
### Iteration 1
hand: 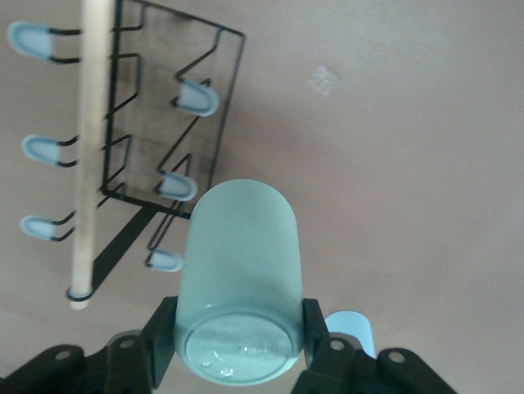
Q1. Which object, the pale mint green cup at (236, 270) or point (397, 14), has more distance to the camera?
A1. point (397, 14)

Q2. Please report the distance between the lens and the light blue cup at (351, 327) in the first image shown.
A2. 17.9 inches


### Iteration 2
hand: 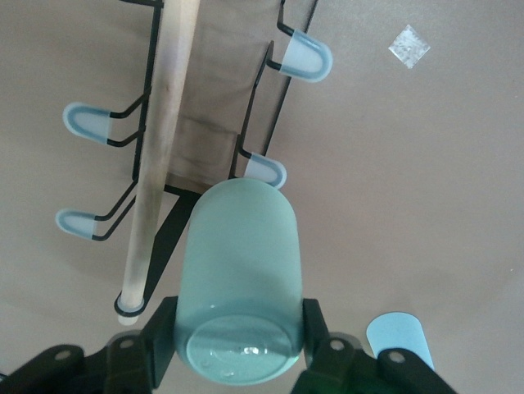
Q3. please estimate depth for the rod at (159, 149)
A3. 6.0 inches

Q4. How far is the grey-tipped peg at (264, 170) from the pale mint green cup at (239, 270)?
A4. 2.7 inches

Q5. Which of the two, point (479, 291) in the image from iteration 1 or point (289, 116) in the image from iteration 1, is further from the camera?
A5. point (479, 291) in the image from iteration 1


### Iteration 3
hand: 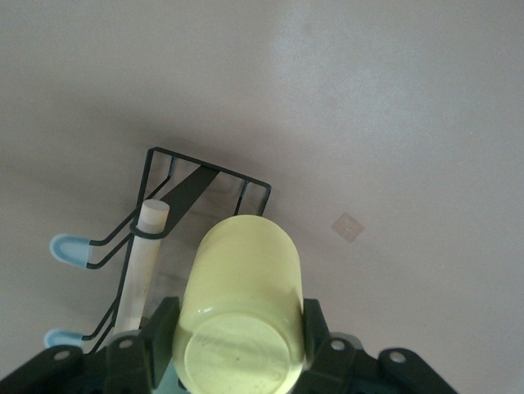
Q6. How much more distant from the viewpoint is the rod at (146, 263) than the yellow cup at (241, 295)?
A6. 1.6 inches

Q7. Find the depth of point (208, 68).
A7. 11.9 inches

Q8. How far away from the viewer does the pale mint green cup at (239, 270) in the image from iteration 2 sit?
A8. 5.1 inches

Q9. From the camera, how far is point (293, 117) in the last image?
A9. 12.2 inches

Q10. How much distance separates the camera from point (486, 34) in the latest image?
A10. 11.1 inches

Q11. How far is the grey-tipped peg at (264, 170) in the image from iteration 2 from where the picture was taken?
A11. 7.1 inches

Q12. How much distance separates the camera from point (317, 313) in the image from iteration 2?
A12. 5.4 inches

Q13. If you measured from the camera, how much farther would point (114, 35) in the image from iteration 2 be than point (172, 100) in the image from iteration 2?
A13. 5.7 inches

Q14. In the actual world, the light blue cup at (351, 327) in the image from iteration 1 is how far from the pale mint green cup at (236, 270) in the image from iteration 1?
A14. 15.2 inches

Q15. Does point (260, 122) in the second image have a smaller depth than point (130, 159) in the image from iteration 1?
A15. yes

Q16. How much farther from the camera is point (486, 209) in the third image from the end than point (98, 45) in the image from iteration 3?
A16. 3.6 inches

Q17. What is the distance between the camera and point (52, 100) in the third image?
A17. 12.5 inches

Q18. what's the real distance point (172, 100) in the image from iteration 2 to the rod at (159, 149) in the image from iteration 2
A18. 1.0 inches

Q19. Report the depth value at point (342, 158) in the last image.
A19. 12.6 inches

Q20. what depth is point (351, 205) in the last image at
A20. 13.1 inches

